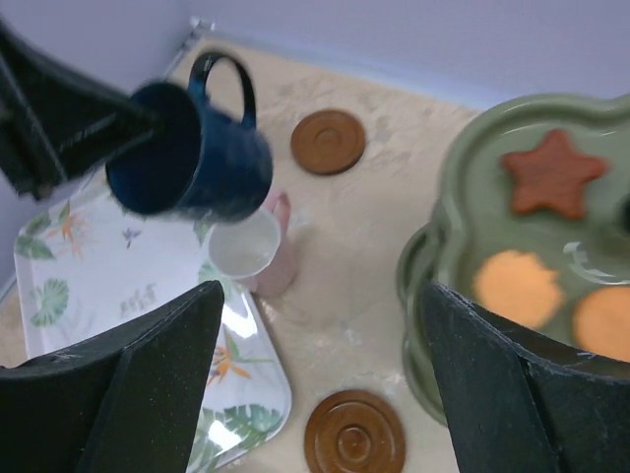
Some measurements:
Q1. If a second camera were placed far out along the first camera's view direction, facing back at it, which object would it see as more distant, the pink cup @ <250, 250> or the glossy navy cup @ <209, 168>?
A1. the glossy navy cup

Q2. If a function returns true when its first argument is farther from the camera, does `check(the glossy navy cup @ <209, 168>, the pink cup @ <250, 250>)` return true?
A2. no

